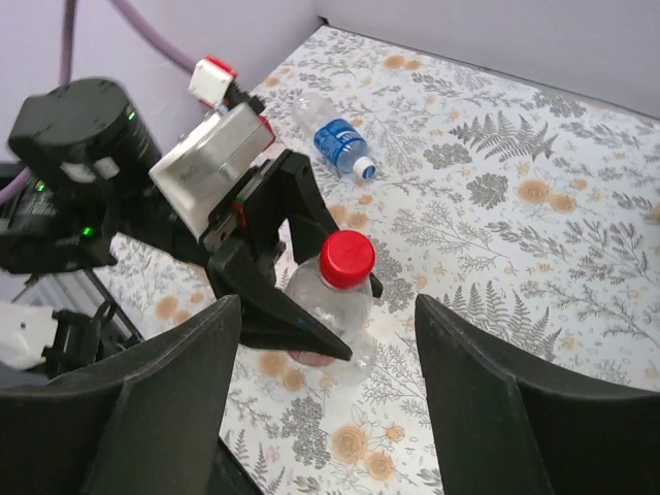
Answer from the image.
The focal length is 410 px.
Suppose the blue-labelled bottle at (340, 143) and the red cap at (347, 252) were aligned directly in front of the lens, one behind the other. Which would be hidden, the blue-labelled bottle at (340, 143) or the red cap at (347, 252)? the blue-labelled bottle
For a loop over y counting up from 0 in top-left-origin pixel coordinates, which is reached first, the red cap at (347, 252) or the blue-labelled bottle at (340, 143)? the blue-labelled bottle
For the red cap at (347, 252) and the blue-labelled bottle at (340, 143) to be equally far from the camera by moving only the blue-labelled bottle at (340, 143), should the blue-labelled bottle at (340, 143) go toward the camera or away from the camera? toward the camera
